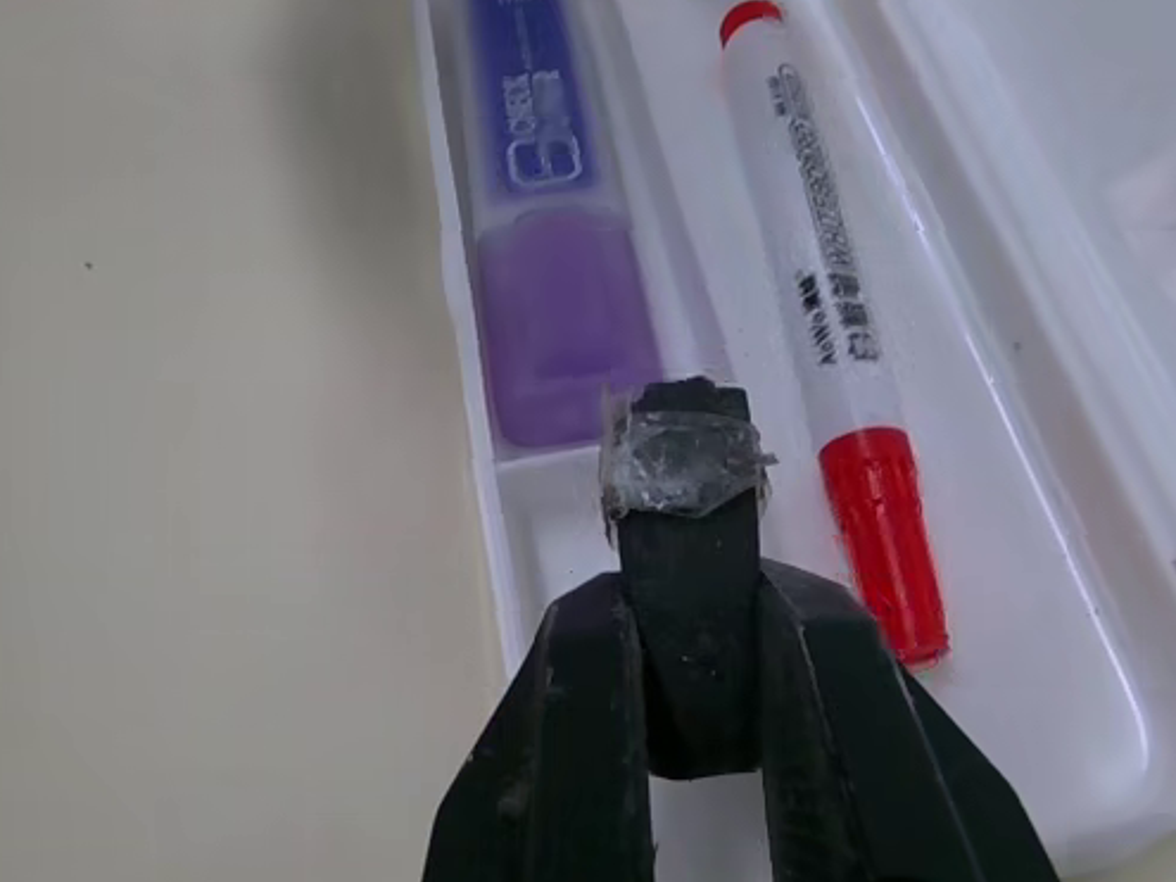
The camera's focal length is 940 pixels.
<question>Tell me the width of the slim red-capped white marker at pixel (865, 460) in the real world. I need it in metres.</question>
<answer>Maybe 0.015 m.</answer>
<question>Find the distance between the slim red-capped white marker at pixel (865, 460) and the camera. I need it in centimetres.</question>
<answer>Maybe 14.8 cm.</answer>
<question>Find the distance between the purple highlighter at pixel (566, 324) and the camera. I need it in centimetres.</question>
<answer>The camera is 15.9 cm from the purple highlighter at pixel (566, 324).</answer>
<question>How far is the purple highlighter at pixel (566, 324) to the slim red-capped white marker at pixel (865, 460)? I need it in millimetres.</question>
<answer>About 54 mm, straight-line.</answer>
